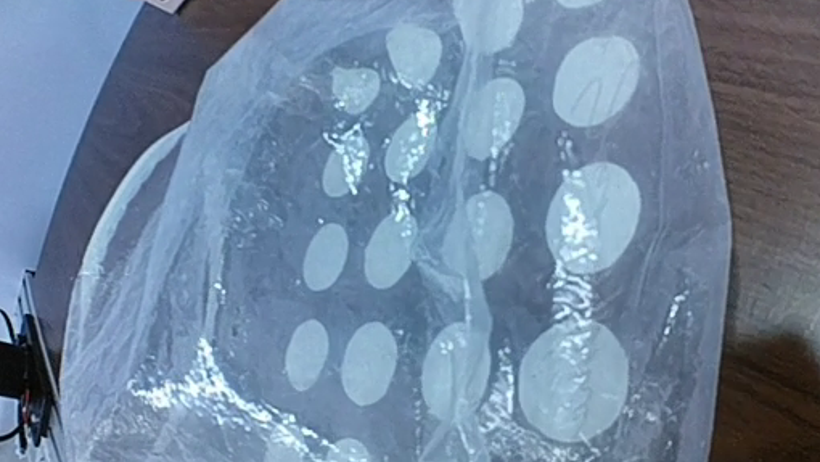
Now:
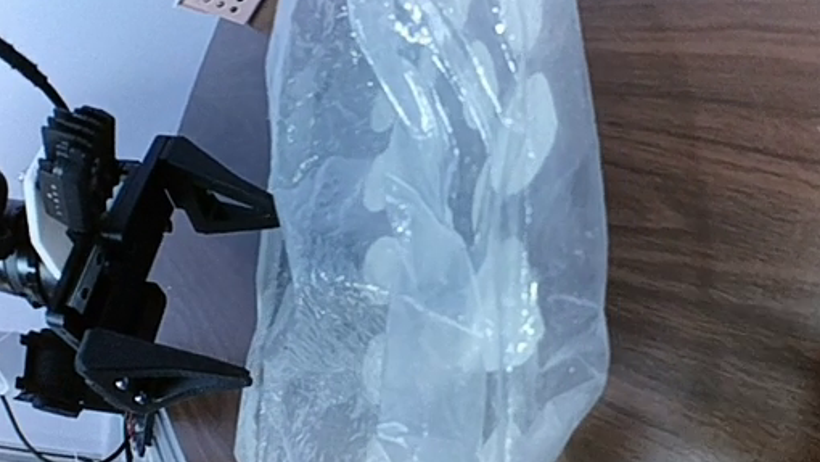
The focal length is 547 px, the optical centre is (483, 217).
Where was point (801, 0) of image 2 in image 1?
[737, 182]
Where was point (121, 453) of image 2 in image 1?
[14, 436]
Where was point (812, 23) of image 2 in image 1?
[743, 210]
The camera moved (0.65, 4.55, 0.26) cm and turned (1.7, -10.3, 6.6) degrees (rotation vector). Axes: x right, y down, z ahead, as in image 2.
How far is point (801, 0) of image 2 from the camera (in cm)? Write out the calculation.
In image 1: (737, 182)
Lens distortion: too large to triangulate
Depth by eye ≈ 12.8 cm
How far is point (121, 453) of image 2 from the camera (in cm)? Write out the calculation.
In image 1: (14, 436)
Lens distortion: too large to triangulate
Depth by eye ≈ 56.1 cm
